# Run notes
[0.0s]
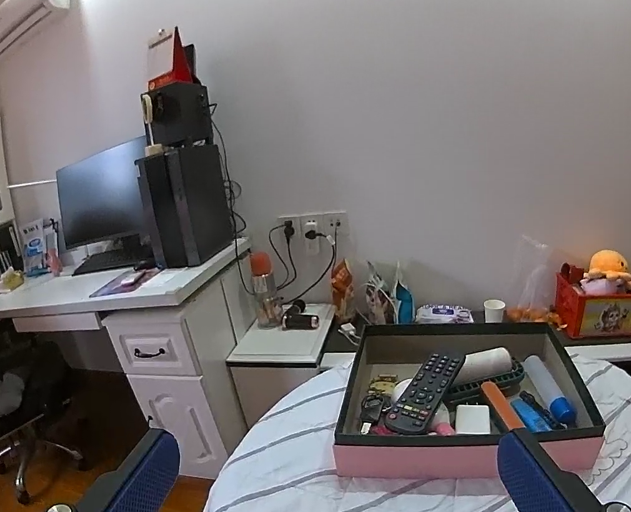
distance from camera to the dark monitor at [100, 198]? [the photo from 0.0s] Depth: 134.3 cm.
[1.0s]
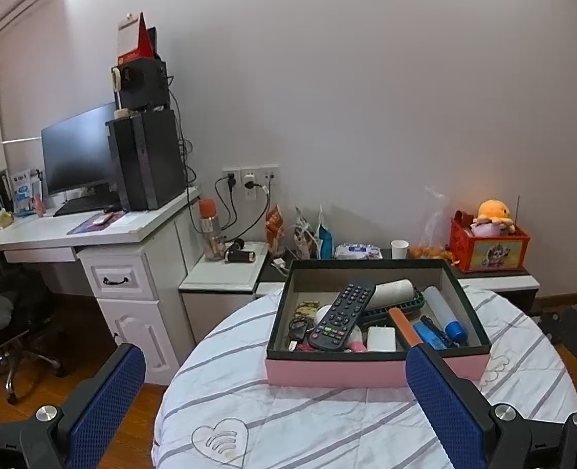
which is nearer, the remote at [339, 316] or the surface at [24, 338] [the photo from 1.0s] The remote at [339, 316], I think.
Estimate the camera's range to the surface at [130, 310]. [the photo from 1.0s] Approximately 100.6 cm.
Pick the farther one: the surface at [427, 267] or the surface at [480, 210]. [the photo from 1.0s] The surface at [480, 210] is further.
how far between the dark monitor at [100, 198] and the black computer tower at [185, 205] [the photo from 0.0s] About 53.9 cm.
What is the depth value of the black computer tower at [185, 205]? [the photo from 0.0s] Approximately 108.1 cm.
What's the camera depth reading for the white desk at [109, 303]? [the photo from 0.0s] The camera is 98.6 cm from the white desk at [109, 303].
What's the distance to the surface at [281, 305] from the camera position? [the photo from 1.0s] It's roughly 43.8 cm from the lens.
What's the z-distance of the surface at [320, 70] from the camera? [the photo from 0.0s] 120.0 cm.
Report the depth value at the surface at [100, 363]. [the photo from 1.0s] It's about 126.4 cm away.
